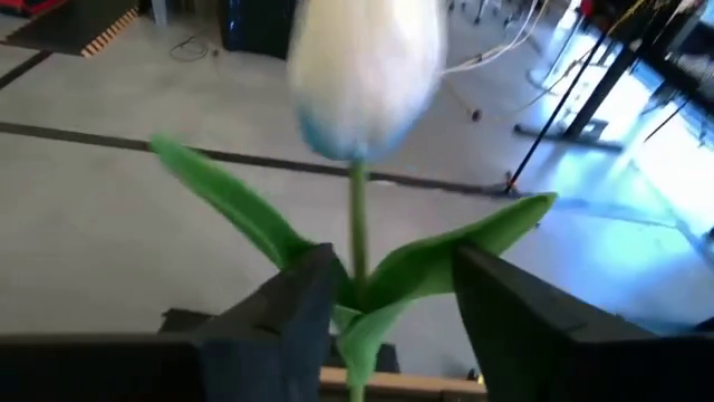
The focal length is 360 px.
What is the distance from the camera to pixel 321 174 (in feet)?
5.713

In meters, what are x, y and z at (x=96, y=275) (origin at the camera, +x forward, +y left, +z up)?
(1.199, 0.867, -0.257)

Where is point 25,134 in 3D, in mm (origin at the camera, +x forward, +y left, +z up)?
(1579, 1456, 280)

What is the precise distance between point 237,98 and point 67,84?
2.800 feet

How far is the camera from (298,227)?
4.900 ft

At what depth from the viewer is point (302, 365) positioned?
72mm

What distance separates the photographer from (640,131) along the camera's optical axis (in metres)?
2.681

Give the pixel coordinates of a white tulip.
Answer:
[363,67]

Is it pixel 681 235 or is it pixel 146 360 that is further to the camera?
pixel 681 235

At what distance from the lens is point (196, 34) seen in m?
2.511

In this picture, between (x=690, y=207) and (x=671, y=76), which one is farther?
(x=690, y=207)

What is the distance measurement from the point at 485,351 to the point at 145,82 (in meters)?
2.375

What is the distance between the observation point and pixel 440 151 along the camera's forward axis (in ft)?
6.743

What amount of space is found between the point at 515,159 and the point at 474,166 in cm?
31.7

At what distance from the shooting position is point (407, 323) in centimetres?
125.4

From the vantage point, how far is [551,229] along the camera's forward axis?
1767 mm

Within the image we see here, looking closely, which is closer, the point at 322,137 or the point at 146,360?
the point at 146,360

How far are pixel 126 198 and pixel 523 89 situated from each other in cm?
275.7
